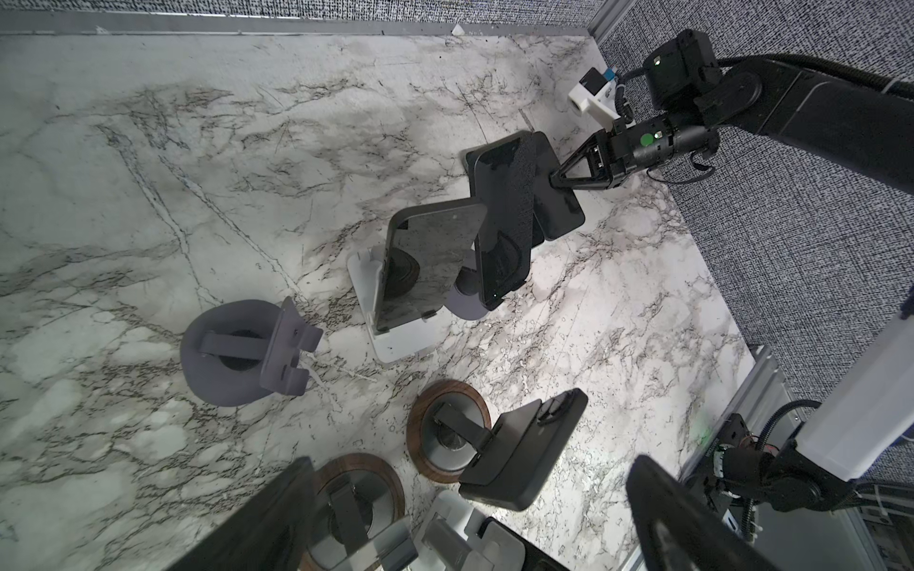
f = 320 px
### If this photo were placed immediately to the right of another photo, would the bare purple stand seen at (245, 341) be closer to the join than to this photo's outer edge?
yes

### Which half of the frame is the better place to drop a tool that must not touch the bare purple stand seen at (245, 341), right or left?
right

